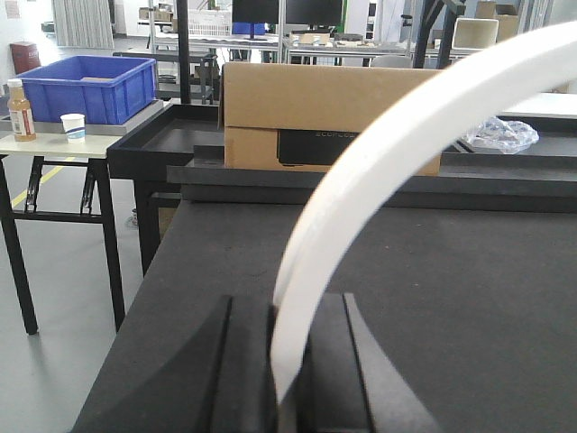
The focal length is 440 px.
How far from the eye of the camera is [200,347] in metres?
0.084

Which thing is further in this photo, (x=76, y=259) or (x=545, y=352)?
(x=76, y=259)

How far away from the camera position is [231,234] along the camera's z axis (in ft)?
2.737

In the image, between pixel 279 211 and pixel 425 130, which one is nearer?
pixel 425 130

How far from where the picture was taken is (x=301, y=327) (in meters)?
0.085

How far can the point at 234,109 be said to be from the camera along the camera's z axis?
2.938ft

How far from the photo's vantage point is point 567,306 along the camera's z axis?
669mm

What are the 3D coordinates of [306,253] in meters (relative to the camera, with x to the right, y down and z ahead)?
(0.006, 0.011, 0.084)

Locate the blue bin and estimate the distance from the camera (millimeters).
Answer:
(87,86), 1424 millimeters

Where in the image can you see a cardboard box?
(316,100)

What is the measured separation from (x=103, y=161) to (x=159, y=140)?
0.262 m

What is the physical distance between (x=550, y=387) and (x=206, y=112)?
1520 mm

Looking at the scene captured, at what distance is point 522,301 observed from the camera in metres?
0.677

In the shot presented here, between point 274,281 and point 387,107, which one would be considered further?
point 387,107

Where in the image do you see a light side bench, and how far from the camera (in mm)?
[54, 144], 1381 mm

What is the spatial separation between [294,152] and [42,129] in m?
0.977

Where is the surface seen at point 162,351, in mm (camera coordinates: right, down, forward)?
(-144, 196, 563)

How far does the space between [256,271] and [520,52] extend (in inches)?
26.24

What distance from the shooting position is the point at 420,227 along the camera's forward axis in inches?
34.62

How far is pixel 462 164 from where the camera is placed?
1.171m
